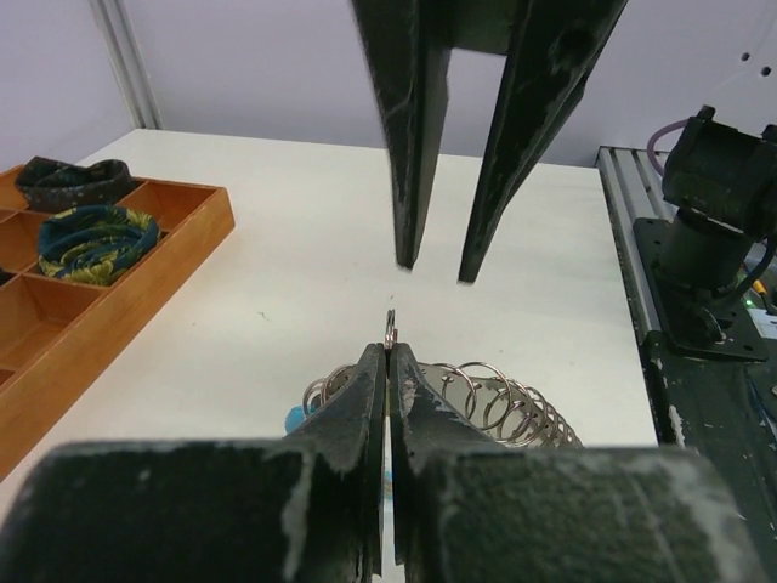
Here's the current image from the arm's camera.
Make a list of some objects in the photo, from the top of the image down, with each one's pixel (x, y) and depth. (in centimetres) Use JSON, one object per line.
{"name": "black cloth", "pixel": [46, 185], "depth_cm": 45.8}
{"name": "dark green patterned cloth", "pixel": [90, 244], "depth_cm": 41.2}
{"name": "wooden compartment box", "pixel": [57, 337], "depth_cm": 31.8}

